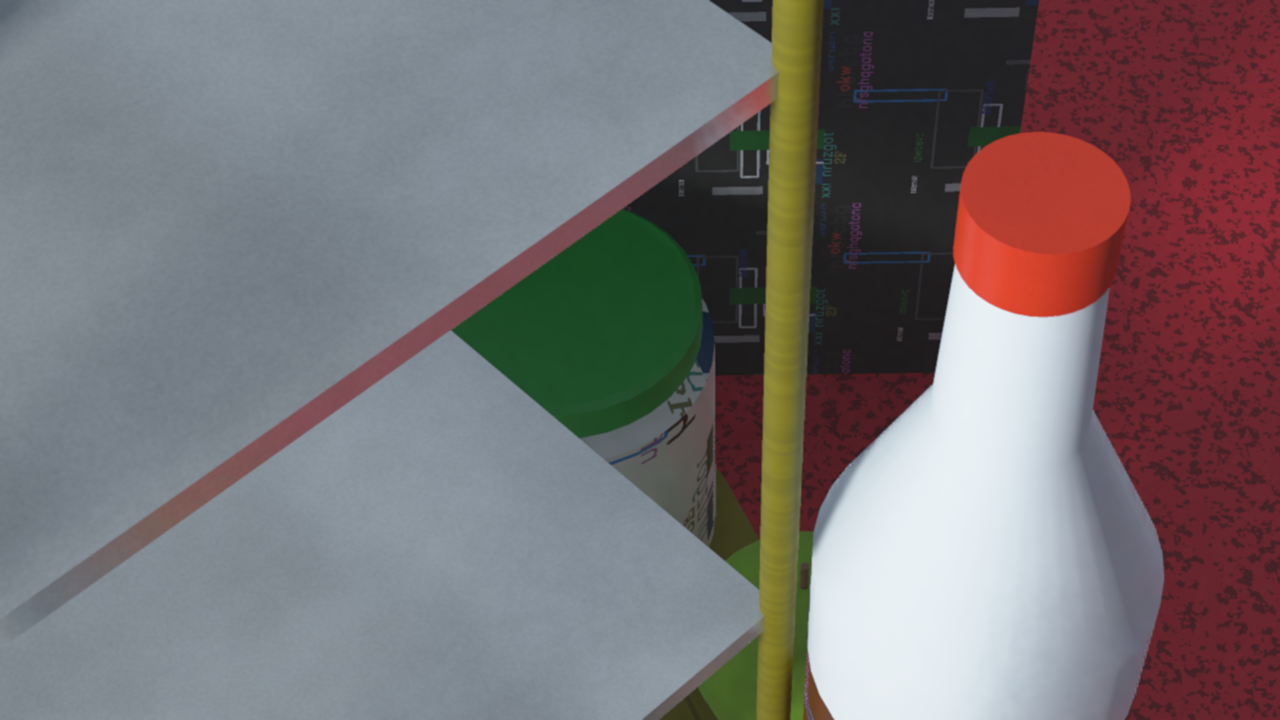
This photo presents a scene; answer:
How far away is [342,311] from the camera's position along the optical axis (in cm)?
34.4

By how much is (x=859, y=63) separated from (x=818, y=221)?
0.222 feet

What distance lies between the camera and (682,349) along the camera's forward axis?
24.79 inches

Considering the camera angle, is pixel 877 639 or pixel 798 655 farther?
pixel 798 655

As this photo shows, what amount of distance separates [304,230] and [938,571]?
16.6 cm

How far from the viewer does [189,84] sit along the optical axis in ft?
1.233

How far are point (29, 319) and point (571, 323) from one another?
0.986 ft

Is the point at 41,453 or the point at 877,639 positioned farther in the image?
the point at 877,639

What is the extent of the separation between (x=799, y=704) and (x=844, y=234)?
0.157m

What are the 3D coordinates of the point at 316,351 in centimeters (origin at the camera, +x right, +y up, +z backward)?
(-4.8, 0.1, -33.9)

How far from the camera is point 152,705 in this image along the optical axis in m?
0.492

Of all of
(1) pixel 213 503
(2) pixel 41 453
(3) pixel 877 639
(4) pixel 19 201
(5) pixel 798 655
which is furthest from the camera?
(5) pixel 798 655

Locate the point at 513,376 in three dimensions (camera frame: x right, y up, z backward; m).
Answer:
(-0.035, -0.005, -0.624)

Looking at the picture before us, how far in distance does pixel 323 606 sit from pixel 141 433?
183 mm

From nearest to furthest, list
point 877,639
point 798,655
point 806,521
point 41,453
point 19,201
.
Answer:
point 41,453 → point 19,201 → point 877,639 → point 798,655 → point 806,521

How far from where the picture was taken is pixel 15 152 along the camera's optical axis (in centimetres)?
36.7

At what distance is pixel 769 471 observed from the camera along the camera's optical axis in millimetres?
460

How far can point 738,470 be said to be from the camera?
2.429 feet

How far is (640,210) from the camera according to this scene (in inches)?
27.61

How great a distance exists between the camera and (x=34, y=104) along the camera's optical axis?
37.4 cm

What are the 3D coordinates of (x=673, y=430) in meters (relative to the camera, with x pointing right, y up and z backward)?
(0.009, -0.020, -0.639)

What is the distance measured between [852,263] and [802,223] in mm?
321
